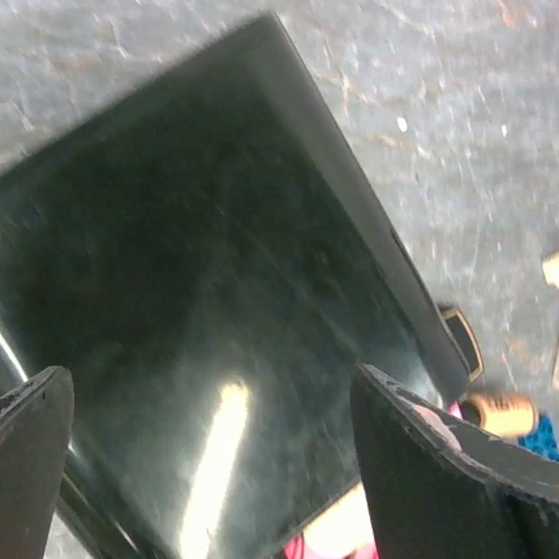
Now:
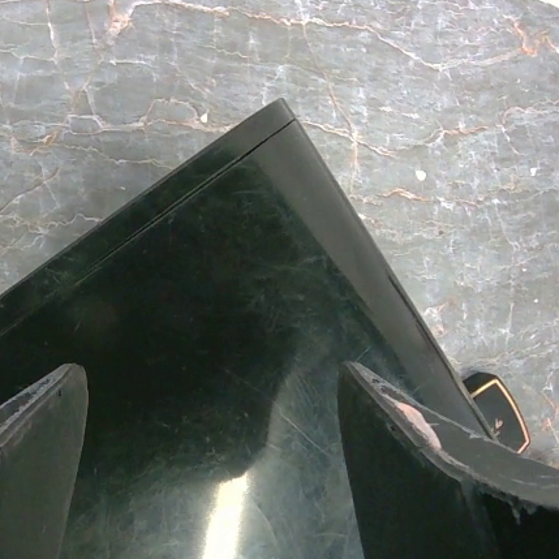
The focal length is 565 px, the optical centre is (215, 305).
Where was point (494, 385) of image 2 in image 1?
[456, 316]
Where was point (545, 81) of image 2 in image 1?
[521, 50]
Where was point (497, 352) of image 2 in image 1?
[461, 290]
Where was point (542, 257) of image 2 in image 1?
[507, 208]
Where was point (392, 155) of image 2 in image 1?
[378, 105]
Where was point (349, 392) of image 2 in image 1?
on the gripper
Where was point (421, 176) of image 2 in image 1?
[403, 126]
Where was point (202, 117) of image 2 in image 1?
hidden
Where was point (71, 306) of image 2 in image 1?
moved
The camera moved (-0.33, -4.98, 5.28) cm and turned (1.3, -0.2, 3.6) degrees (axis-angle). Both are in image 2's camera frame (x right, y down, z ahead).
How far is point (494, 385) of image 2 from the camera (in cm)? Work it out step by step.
Match in image 1: (456, 316)
Lens distortion: small
Corrected for the turn = (456, 316) rotated by (-1.3, 0.2, -3.6) degrees = (459, 314)
Disparity in y = 314 - 385 = -71 px
Pixels from centre = 314 - 305 = 9 px
Depth = (focal length × move down - pixels from centre × move ahead) / disparity = (565 × (-4.98) - 9 × 5.28) / (-71) = (-2813.7 - 47.52) / (-71) = -2861.22 / (-71) = 40.3 cm
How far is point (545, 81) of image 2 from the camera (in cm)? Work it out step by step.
Match in image 1: (521, 50)
Lens distortion: small
Corrected for the turn = (521, 50) rotated by (-1.3, 0.2, -3.6) degrees = (504, 46)
Disparity in x = 504 - 545 = -41 px
Pixels from centre = 504 - 215 = 289 px
Depth = (focal length × move right - pixels from centre × move ahead) / disparity = (565 × (-0.33) - 289 × 5.28) / (-41) = (-186.45 - 1525.92) / (-41) = -1712.37 / (-41) = 41.8 cm
